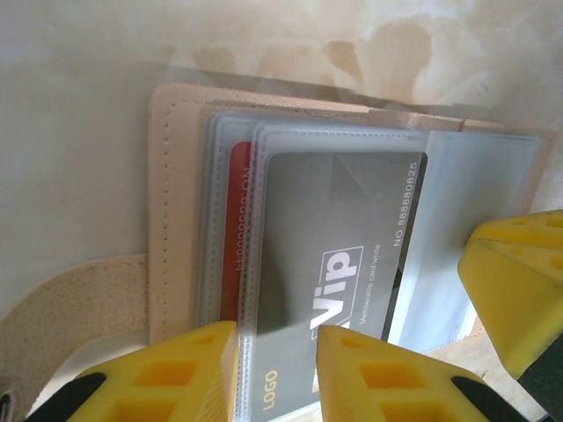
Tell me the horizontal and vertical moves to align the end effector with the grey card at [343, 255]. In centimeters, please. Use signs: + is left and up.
-1.9, 1.5
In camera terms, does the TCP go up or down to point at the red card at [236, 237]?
up
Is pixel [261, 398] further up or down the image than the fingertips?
down
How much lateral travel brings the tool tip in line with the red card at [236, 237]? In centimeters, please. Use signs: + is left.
1.1
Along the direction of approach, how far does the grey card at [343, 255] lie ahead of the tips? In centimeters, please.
1.9
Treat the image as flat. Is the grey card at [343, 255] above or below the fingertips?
above
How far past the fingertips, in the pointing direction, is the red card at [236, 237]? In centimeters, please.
0.6
